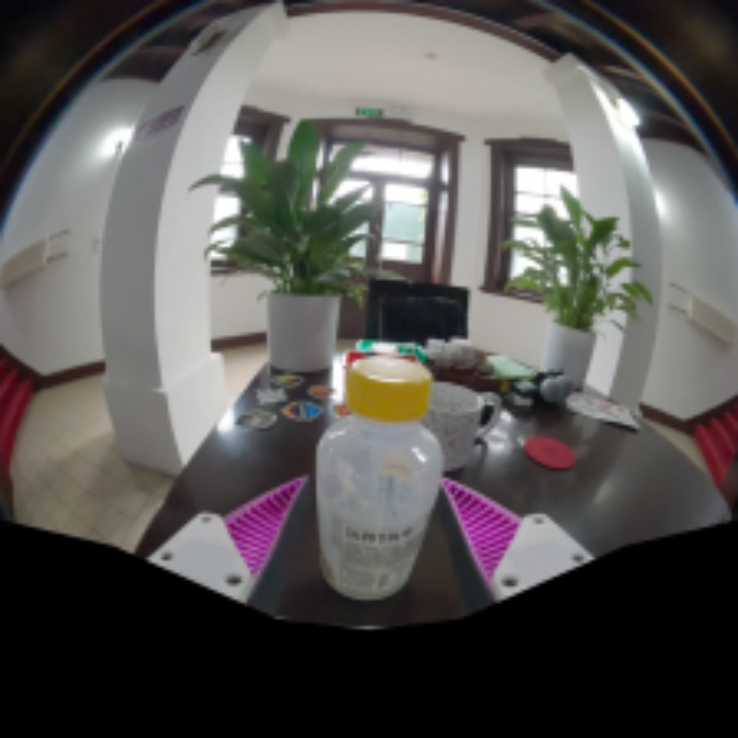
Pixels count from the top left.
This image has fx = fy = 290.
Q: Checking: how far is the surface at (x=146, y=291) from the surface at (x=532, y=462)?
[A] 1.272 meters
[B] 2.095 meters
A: [A]
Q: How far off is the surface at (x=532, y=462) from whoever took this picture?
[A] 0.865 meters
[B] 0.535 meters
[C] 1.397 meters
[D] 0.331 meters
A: [D]
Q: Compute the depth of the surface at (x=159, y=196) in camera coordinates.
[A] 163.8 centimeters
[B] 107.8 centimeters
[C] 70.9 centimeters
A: [C]
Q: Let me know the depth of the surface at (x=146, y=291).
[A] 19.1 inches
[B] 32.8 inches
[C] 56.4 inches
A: [B]
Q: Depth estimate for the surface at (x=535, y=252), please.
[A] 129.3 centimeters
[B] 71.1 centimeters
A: [B]
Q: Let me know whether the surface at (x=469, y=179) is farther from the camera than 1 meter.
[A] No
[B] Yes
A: [B]
